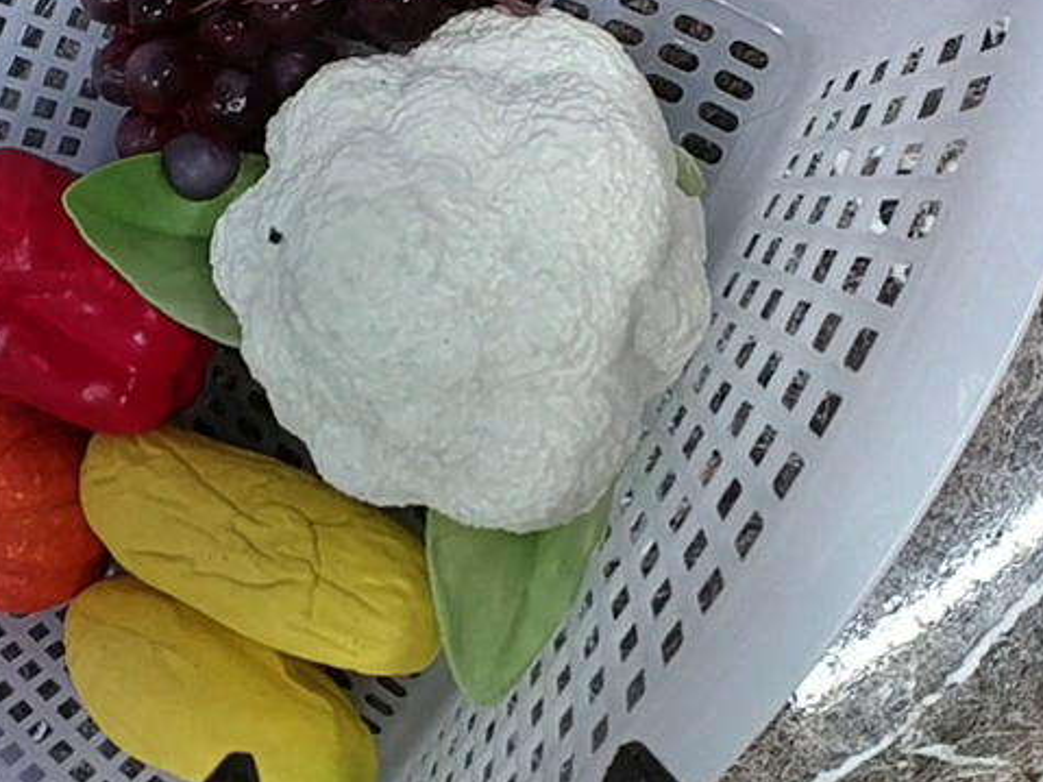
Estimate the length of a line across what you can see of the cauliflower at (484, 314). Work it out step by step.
Physical size: about 9.7 cm
Edge pixels: (385, 56), (564, 522)
Size in pixels = sqrt((564 - 385)^2 + (522 - 56)^2) = 499 px
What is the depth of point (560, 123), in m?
0.121
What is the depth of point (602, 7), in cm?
17.4
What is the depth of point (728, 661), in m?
0.089
